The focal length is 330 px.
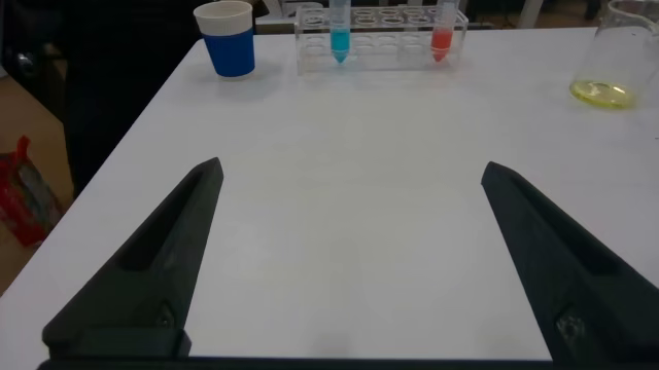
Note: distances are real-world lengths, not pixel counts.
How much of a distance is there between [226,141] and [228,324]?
215 mm

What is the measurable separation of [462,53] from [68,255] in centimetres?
57.6

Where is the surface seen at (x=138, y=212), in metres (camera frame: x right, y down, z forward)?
(-0.170, 0.026, 0.304)

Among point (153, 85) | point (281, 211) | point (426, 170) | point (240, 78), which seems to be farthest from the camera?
point (153, 85)

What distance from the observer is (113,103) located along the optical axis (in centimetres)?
73.6

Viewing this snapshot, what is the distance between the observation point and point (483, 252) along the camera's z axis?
263 mm

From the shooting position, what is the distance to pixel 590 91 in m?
0.407

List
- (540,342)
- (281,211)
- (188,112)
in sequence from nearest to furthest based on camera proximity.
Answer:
1. (540,342)
2. (281,211)
3. (188,112)

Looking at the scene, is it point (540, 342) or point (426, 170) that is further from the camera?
point (426, 170)

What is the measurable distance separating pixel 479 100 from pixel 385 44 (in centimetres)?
20.2

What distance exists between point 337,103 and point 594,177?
0.946ft

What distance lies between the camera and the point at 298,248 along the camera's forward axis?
0.271 m

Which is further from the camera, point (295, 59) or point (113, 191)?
point (295, 59)

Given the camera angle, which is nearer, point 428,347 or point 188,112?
point 428,347

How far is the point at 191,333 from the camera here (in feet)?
0.730

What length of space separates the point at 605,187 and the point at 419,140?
7.05 inches

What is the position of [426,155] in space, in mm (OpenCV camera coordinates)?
(109, -30, 352)

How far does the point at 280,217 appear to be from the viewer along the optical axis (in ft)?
0.969

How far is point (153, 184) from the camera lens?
12.99 inches

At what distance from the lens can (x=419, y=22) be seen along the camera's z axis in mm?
485

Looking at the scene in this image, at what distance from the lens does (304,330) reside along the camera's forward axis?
8.78 inches

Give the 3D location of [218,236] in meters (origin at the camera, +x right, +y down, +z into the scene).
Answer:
(-0.089, 0.045, 0.281)

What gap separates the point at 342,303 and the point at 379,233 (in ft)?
0.230
